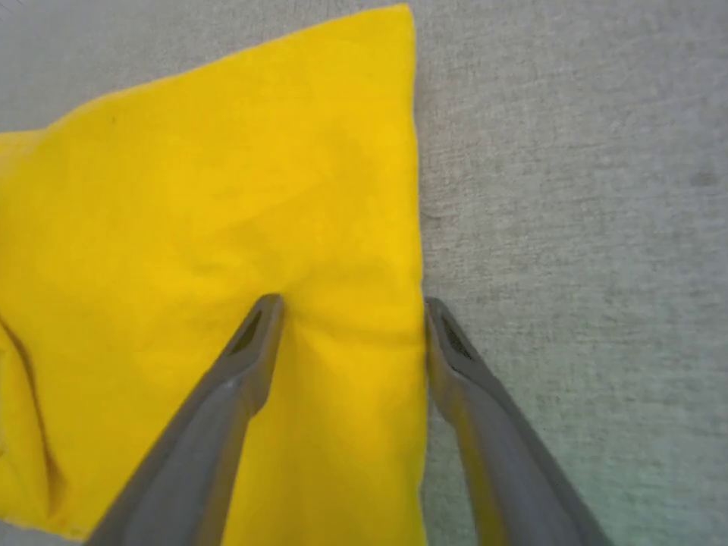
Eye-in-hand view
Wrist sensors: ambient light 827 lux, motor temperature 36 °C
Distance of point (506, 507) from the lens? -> 5.7 cm
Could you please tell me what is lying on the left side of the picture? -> A yellow piece of fabric
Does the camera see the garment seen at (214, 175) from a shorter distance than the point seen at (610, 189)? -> nope
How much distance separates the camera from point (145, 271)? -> 12.2 cm
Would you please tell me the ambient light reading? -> 827 lux
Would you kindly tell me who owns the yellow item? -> Sorry, the photo can't show that
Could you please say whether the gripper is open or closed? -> It is open
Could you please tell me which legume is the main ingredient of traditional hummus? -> Chickpeas
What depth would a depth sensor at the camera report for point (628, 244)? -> 8.9 cm
